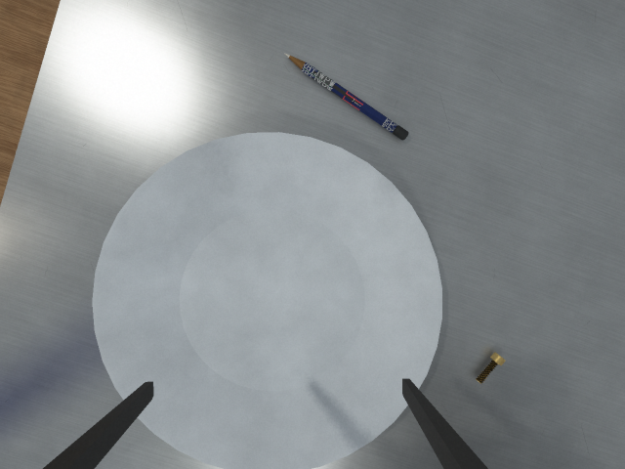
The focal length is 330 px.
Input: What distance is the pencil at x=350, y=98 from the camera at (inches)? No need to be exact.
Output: 9
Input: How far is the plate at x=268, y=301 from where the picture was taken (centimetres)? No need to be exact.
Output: 25
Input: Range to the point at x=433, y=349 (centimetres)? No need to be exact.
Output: 24
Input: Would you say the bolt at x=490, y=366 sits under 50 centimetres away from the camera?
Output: yes
